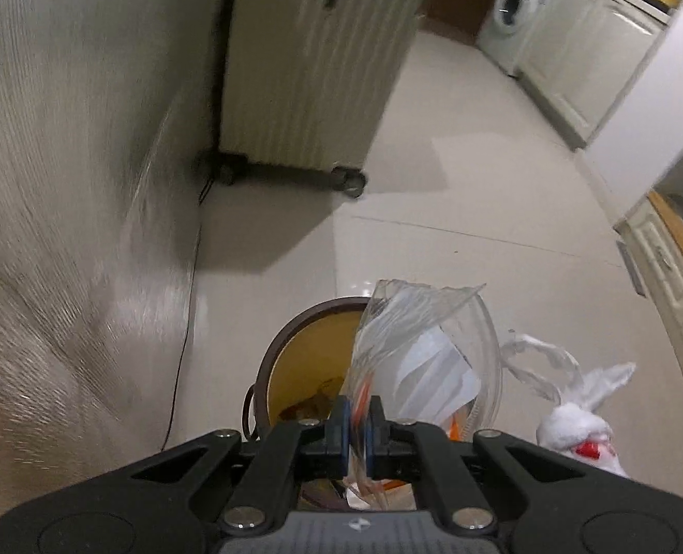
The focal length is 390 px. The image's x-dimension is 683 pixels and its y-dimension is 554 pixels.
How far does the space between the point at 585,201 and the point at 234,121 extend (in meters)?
1.362

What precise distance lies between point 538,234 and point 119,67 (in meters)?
1.166

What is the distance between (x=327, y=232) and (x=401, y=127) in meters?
0.613

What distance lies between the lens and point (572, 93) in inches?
61.43

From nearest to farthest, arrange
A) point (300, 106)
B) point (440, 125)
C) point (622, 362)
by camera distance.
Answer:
1. point (300, 106)
2. point (622, 362)
3. point (440, 125)

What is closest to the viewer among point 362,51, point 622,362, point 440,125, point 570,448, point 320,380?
point 570,448

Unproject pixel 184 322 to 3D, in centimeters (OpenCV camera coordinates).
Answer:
(-26.8, 7.4, 62.1)

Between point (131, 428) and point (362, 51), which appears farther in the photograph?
point (362, 51)

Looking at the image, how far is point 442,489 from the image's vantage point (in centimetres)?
6.5

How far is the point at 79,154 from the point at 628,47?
1.981 m

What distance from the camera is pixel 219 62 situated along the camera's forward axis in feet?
2.160

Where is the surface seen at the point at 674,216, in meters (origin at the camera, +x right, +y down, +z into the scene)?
(1.245, -0.272, 1.041)

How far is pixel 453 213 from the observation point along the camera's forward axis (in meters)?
1.026

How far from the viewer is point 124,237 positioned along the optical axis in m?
0.306

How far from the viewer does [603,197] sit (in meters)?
1.368

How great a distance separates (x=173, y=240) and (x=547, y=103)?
2.070 metres

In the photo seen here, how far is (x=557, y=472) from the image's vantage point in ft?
0.230

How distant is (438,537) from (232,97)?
0.818 meters

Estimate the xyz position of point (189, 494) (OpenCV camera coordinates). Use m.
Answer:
(-0.030, 0.041, 0.062)

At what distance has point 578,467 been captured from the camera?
0.221 ft

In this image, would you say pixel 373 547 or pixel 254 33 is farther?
pixel 254 33

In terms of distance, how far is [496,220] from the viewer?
106.4 cm

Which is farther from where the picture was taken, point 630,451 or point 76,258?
point 630,451
